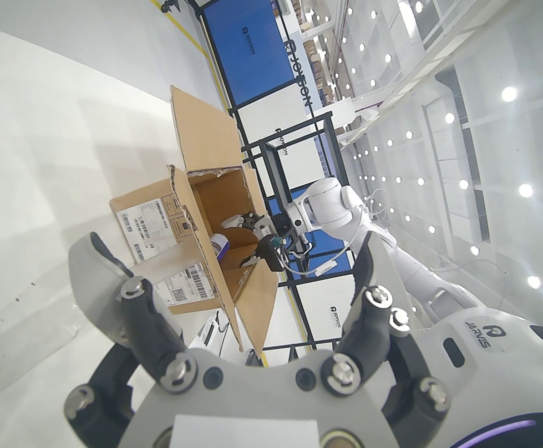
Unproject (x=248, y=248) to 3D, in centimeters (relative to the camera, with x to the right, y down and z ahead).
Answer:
(-6.7, 7.2, 63.2)

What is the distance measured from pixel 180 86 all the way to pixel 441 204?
5.226 m

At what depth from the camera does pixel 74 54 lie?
3.340ft

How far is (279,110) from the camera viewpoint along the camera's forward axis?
3.094m

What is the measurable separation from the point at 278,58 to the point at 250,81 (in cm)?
49.2

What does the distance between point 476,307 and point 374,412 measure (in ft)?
1.985

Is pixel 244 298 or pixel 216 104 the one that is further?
pixel 216 104

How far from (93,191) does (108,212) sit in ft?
0.129

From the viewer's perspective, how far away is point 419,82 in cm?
400.8

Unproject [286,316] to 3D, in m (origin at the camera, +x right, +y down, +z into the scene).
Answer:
(0.216, 1.371, 3.225)

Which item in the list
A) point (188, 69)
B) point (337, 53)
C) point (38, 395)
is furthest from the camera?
point (337, 53)

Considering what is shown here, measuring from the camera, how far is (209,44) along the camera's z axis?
307.1 centimetres

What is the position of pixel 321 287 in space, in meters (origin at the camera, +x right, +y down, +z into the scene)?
(0.790, 1.020, 3.507)

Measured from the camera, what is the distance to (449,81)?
146.69 inches

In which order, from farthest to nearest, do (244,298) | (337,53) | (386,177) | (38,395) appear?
(386,177) → (337,53) → (244,298) → (38,395)

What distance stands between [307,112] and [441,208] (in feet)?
12.052

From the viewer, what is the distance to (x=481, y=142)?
11.554 feet

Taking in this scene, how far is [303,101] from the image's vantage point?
9.916 feet

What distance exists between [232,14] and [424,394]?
4210 millimetres

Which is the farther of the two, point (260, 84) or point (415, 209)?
point (415, 209)

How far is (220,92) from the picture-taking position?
10.192 feet

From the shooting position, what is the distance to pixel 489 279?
13.108 ft

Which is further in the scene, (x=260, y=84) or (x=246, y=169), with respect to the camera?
(x=260, y=84)
